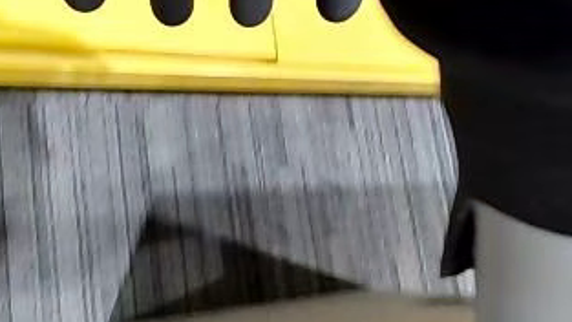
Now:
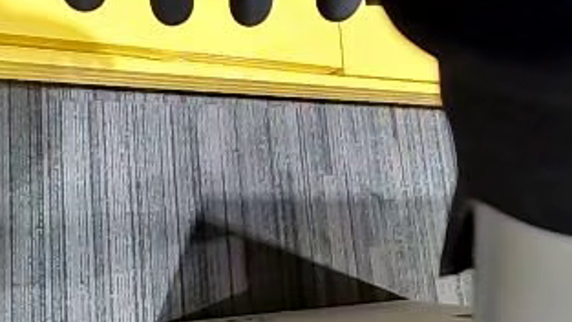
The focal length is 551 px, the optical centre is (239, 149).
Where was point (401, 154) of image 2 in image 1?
[358, 144]
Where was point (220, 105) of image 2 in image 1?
[172, 102]
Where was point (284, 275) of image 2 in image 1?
[240, 270]
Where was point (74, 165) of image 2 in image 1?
[15, 168]
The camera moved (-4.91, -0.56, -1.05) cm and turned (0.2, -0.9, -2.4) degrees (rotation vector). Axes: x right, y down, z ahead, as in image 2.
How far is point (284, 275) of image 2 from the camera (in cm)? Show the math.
In image 1: (240, 270)
Lens distortion: small
Without the rotation = (240, 270) rotated by (-0.2, 0.9, 2.4) degrees = (244, 272)
Disparity in x = 244 − 284 = -40 px
Pixels from centre = 244 − 239 = 5 px
Depth = (focal length × move right − pixels from centre × move ahead) / disparity = (551 × (-4.91) − 5 × (-1.05)) / (-40) = (-2705.41 − (-5.25)) / (-40) = -2700.16 / (-40) = 67.5 cm
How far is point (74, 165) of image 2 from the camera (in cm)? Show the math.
In image 1: (15, 168)
Lens distortion: small
Without the rotation = (15, 168) rotated by (-0.2, 0.9, 2.4) degrees = (24, 161)
Disparity in x = 24 − 74 = -50 px
Pixels from centre = 24 − 239 = -215 px
Depth = (focal length × move right − pixels from centre × move ahead) / disparity = (551 × (-4.91) − (-215) × (-1.05)) / (-50) = (-2705.41 − 225.75) / (-50) = -2931.16 / (-50) = 58.6 cm
